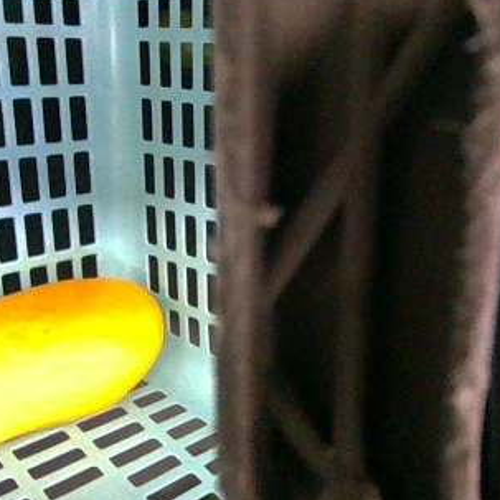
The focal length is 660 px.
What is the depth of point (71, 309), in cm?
30.7
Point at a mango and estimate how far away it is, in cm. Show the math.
Pixel: (33, 363)
Opposite edges: (10, 295), (51, 426)
Span in pixels = √((51 − 10)² + (426 − 295)²) = 137 px
Real span ≈ 6.3 cm
Depth = focal length × real span ÷ span in pixels = 660 × 6.3 ÷ 137 = 30.4 cm
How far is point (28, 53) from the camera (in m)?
0.298
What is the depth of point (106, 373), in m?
0.310
